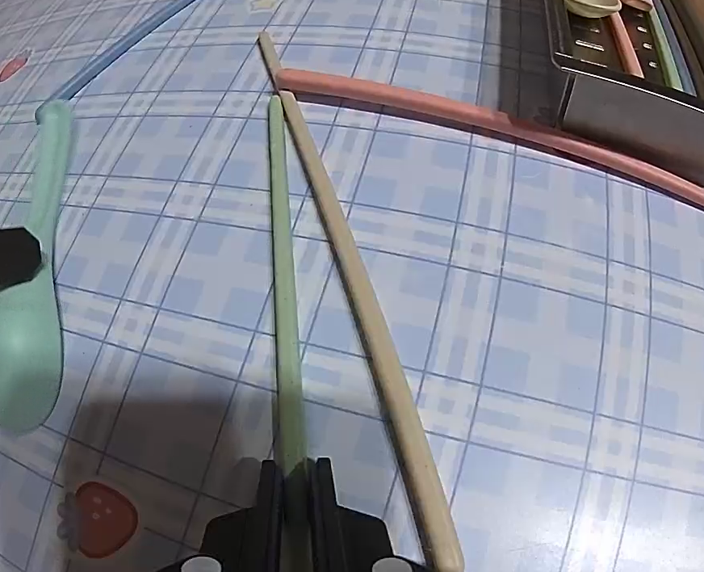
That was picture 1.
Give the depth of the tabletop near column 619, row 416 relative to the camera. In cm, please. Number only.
12.4
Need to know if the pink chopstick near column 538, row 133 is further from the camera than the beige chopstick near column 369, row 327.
yes
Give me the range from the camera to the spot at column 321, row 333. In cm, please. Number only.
14.4
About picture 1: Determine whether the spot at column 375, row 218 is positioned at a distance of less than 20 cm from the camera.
yes
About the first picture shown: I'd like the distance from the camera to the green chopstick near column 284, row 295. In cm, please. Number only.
15.0
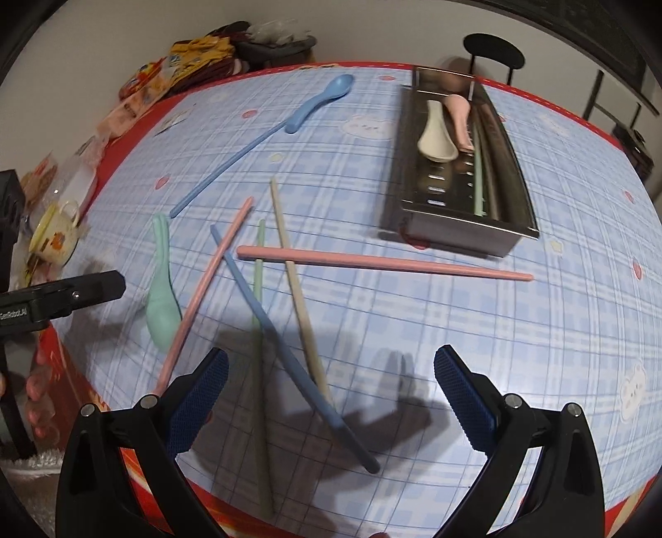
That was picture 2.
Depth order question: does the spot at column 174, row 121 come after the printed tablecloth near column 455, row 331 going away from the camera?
yes
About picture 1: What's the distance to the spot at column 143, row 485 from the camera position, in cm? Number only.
12.8
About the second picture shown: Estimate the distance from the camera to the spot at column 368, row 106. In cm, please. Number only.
27.2
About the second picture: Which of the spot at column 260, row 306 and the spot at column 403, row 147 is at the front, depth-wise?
spot at column 260, row 306
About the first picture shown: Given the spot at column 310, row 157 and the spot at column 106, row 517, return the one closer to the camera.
spot at column 106, row 517
